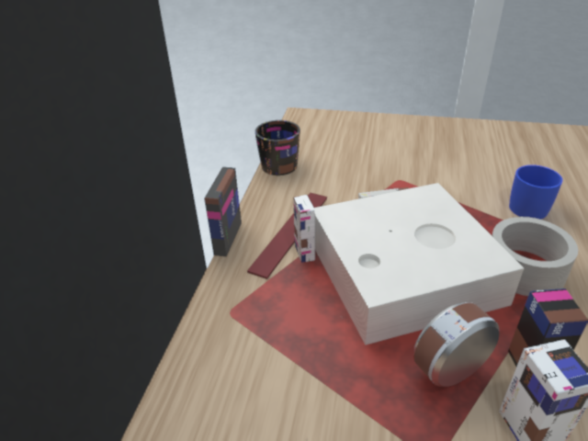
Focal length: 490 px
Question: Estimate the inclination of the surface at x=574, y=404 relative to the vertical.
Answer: around 0 degrees

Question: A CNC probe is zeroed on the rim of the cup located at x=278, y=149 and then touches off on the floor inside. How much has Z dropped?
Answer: around 3 inches

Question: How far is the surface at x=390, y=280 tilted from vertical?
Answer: around 90 degrees

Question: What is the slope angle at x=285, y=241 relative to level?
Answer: around 0 degrees

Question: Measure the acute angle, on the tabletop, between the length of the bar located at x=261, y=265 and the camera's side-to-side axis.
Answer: around 64 degrees

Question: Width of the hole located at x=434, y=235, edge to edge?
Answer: around 2 inches

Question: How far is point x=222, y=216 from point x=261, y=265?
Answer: around 3 inches

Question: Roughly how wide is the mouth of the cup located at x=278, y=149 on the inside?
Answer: around 3 inches

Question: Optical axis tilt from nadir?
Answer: around 53 degrees

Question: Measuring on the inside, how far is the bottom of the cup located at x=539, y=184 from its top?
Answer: around 2 inches

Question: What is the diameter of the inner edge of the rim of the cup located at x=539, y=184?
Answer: around 2 inches

